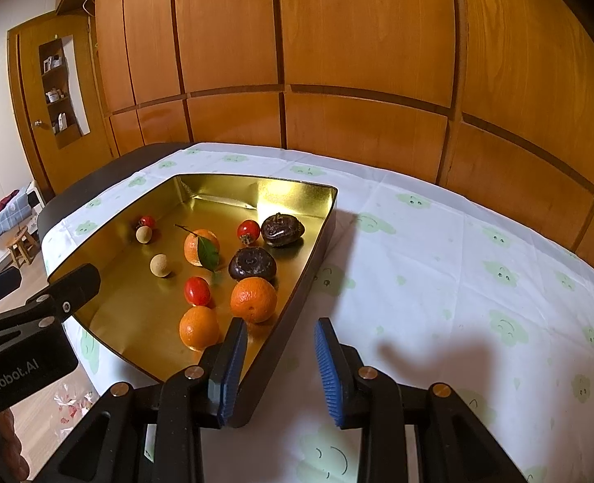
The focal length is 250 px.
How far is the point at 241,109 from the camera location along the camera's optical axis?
1.985 feet

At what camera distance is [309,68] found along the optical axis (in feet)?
1.495

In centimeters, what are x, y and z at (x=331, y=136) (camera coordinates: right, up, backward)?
(8.0, 23.5, -52.9)

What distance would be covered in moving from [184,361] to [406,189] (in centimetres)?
43.1

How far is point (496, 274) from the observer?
0.873 feet

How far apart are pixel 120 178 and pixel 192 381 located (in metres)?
0.690

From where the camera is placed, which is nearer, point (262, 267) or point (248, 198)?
point (262, 267)

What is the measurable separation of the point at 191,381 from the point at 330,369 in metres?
0.048

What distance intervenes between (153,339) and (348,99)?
52.6 centimetres

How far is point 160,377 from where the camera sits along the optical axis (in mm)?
170

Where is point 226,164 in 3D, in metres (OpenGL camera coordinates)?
(-0.153, 0.171, -0.524)

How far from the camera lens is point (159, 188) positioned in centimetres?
35.3

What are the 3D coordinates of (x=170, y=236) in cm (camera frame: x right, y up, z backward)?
(-17.7, 0.8, -32.3)

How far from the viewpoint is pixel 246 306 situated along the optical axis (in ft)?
0.642

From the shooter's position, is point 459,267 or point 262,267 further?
point 459,267

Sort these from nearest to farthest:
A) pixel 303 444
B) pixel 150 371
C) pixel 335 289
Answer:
pixel 303 444
pixel 150 371
pixel 335 289

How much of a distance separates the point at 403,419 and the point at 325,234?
20.9 centimetres

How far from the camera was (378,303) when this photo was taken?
0.772 feet

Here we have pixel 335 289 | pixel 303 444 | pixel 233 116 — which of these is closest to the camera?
pixel 303 444

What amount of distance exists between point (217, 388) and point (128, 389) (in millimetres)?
31

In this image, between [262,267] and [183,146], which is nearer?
[262,267]

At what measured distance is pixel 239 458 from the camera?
12.3 cm

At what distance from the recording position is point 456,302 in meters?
0.234
